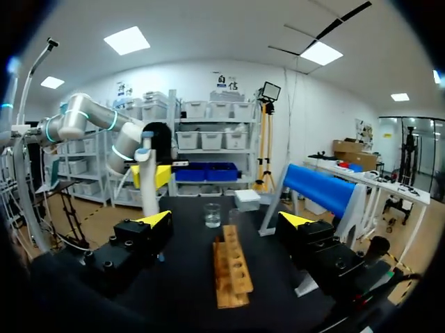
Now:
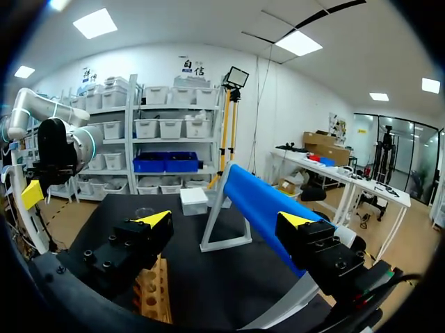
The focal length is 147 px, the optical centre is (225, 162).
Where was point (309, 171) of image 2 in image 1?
[339, 178]
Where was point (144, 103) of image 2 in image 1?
[184, 116]
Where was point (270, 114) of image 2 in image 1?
[301, 124]
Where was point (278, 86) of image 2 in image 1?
[306, 96]
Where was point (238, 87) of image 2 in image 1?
[272, 101]
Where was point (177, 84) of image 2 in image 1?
[214, 99]
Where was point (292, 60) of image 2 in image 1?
[317, 70]
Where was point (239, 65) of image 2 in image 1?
[270, 79]
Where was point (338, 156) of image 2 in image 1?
[366, 162]
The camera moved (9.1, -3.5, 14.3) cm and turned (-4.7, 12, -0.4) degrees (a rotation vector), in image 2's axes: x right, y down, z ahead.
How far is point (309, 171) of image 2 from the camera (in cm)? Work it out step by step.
Match in image 1: (339, 178)
Lens distortion: too large to triangulate
Depth ≈ 289.6 cm
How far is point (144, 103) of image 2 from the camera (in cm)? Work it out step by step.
Match in image 1: (184, 116)
Lens distortion: too large to triangulate
Depth ≈ 167.1 cm
